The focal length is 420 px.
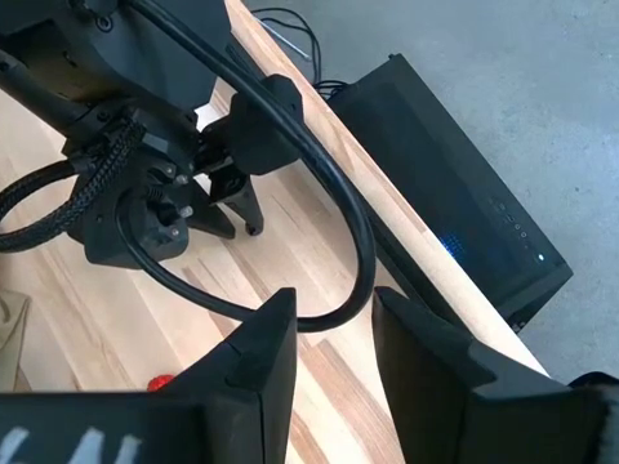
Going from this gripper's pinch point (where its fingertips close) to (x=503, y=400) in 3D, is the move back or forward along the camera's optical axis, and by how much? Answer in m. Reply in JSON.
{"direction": "back", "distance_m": 0.059}

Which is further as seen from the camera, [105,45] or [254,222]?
[254,222]

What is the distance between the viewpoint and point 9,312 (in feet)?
1.24

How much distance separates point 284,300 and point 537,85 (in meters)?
1.35

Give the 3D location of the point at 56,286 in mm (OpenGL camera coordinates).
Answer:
(-236, -51, -379)

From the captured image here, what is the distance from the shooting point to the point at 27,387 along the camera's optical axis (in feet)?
1.21

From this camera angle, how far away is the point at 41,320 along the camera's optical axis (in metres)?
0.38

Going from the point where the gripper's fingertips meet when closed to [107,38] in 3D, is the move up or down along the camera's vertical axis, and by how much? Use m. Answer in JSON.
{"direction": "up", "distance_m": 0.105}

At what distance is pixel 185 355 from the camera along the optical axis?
34.8 cm

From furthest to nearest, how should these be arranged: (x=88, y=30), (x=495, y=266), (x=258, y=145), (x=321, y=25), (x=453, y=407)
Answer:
1. (x=321, y=25)
2. (x=495, y=266)
3. (x=258, y=145)
4. (x=88, y=30)
5. (x=453, y=407)

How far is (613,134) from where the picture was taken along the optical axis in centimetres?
113.8

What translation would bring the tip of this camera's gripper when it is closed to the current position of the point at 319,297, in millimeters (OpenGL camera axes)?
(0, -33, -226)

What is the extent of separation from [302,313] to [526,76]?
46.75 inches

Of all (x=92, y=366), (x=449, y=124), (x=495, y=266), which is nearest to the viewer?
(x=92, y=366)

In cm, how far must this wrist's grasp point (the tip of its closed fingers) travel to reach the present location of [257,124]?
16.9

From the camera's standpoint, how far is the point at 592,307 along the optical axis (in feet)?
3.53

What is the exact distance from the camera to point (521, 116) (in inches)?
46.80

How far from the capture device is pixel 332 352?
1.073 ft

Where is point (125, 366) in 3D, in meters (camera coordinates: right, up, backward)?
(-0.159, -0.117, -0.356)

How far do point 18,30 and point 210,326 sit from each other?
0.24 meters

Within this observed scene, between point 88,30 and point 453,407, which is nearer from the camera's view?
point 453,407

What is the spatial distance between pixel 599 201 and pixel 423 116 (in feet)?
2.34

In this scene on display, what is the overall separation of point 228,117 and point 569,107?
48.11 inches

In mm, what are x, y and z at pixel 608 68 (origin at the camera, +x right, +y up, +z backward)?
(827, 452, -1168)

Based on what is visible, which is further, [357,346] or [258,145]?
[357,346]

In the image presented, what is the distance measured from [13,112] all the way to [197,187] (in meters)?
0.29

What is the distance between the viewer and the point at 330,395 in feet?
1.06
